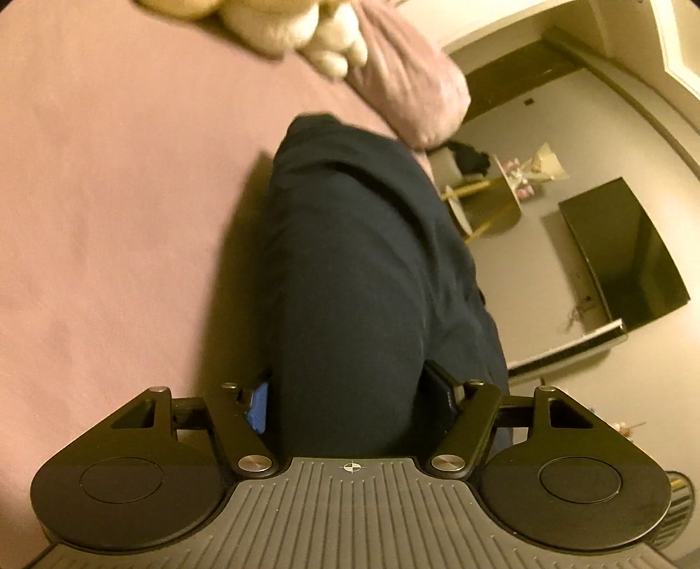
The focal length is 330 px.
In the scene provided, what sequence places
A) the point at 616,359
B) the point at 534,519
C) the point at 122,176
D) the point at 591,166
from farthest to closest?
the point at 591,166
the point at 616,359
the point at 122,176
the point at 534,519

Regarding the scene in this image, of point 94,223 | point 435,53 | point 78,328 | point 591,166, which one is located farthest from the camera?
point 591,166

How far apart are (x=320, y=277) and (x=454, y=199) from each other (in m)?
2.18

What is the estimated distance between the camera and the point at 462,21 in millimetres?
1406

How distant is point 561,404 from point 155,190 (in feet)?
0.81

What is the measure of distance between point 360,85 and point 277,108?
1.234 ft

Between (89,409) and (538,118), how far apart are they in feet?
10.15

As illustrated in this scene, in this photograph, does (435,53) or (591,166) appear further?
(591,166)

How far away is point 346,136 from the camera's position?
8.38 inches

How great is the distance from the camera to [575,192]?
175.6 centimetres

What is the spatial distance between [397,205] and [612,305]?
1.77 meters

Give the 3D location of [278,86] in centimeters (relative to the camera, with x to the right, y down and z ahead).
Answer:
(-10.0, -28.7, 38.9)

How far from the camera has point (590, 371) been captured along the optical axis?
130.7 cm

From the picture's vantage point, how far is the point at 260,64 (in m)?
0.38

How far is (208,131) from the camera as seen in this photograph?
25.2 cm

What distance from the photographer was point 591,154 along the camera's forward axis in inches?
68.40

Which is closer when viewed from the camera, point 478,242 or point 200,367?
point 200,367

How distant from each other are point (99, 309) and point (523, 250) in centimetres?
219.5

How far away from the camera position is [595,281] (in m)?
1.44

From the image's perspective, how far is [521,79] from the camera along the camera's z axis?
2.45 m

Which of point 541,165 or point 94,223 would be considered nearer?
point 94,223

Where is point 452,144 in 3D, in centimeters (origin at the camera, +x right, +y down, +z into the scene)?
(80.2, -115.2, 230.4)

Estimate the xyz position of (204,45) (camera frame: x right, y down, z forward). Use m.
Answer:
(-0.181, -0.305, 0.292)
